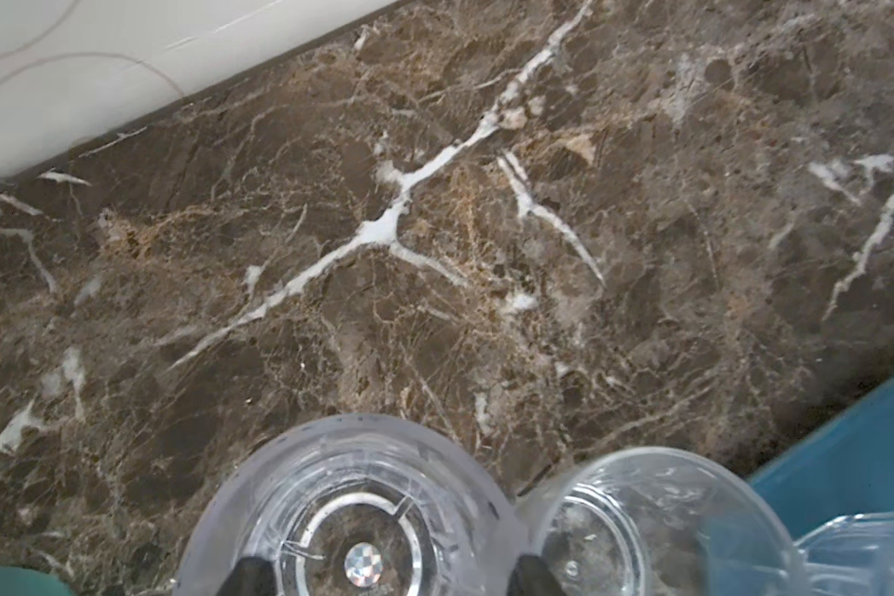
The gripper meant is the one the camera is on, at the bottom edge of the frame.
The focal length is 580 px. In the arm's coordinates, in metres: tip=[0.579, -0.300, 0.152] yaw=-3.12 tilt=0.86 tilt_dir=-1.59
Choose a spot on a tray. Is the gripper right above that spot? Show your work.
Tray: pixel (889, 432)
Where the gripper would land: (374, 541)
Offset right in the image ≈ 0.208 m
Offset up in the image ≈ 0.038 m
Image right, in the arm's axes = (cos(yaw), sin(yaw)) = (cos(-3.12), sin(-3.12)) = (-1.000, -0.022)
Image up, in the arm's axes = (-sin(yaw), cos(yaw)) = (0.022, -1.000)
Move = offset right · image right + offset up · image up = 0.208 · (-1.000, -0.022) + 0.038 · (0.022, -1.000) = (-0.207, -0.043) m
Goal = tip + move = (0.579, -0.300) + (-0.207, -0.043) = (0.372, -0.343) m
Distance to move = √((-0.207)² + (-0.043)²) = 0.211 m
Lined up (within 0.02 m)? 0.211 ≥ 0.02, so no
